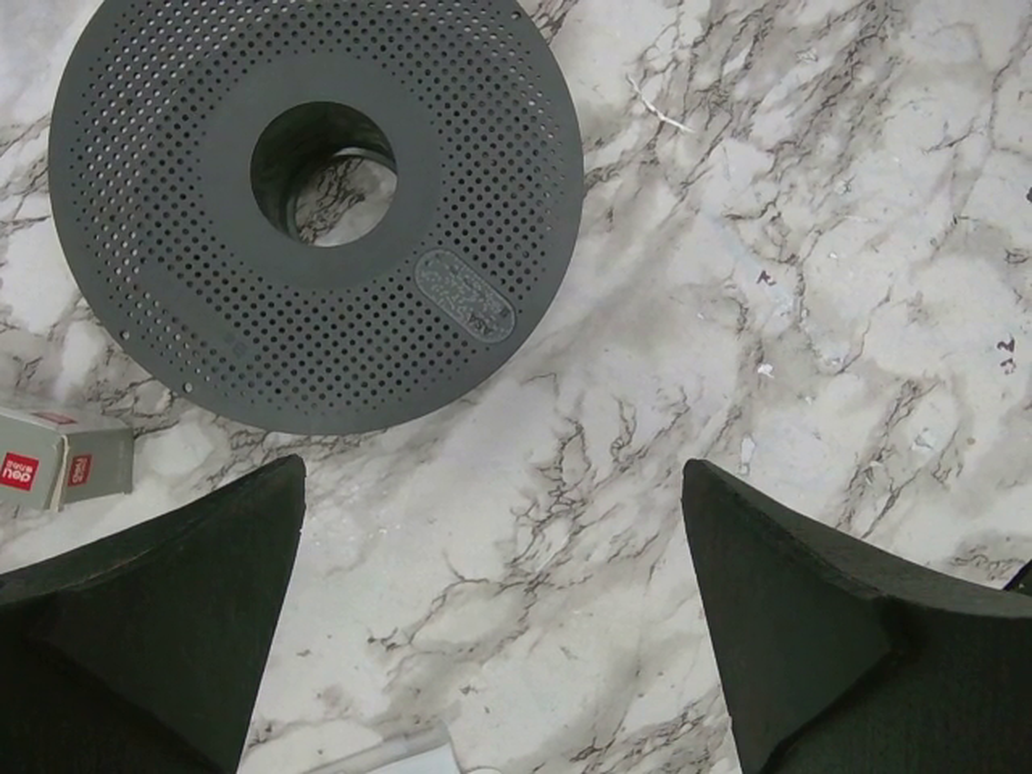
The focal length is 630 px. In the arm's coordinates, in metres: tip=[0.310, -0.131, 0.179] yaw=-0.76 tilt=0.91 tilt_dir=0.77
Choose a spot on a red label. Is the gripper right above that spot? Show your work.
Red label: pixel (20, 468)
Spot straight below the gripper: (488, 443)
Error right in the picture ≈ -0.183 m
Error up in the picture ≈ -0.007 m
Picture right, in the arm's axes = (cos(yaw), sin(yaw)) = (cos(-0.76), sin(-0.76)) = (0.725, -0.689)
Picture up, in the arm's axes = (-sin(yaw), cos(yaw)) = (0.689, 0.725)
Move = error right × picture right + error up × picture up = -0.183 × (0.725, -0.689) + (-0.007) × (0.689, 0.725) = (-0.137, 0.121) m
Target = tip + move = (0.310, -0.131) + (-0.137, 0.121) = (0.173, -0.010) m
Distance to move = √((-0.137)² + 0.121²) = 0.183 m
Lined up (within 0.02 m)? 0.183 ≥ 0.02, so no
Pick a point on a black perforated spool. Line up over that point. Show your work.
Black perforated spool: pixel (199, 105)
Spot straight below the gripper: (488, 443)
Error right in the picture ≈ -0.109 m
Error up in the picture ≈ 0.129 m
Picture right, in the arm's axes = (cos(yaw), sin(yaw)) = (cos(-0.76), sin(-0.76)) = (0.725, -0.689)
Picture up, in the arm's axes = (-sin(yaw), cos(yaw)) = (0.689, 0.725)
Move = error right × picture right + error up × picture up = -0.109 × (0.725, -0.689) + 0.129 × (0.689, 0.725) = (0.010, 0.169) m
Target = tip + move = (0.310, -0.131) + (0.010, 0.169) = (0.320, 0.038) m
Distance to move = √(0.010² + 0.169²) = 0.169 m
Lined up already (within 0.02 m)? 0.169 ≥ 0.02, so no
